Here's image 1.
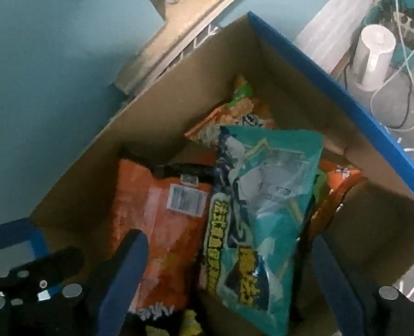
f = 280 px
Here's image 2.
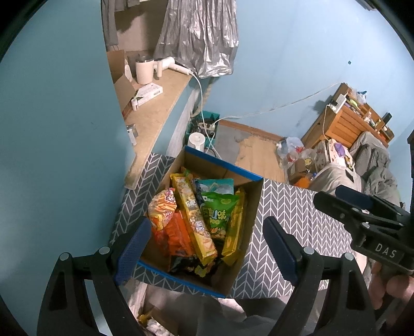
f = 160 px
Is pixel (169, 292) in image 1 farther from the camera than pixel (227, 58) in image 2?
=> no
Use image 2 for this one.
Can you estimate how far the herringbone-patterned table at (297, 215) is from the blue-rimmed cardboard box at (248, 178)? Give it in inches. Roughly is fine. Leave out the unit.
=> 10
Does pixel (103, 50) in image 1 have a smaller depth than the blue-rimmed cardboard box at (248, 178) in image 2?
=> yes
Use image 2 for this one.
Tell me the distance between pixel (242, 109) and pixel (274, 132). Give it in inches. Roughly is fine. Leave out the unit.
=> 17
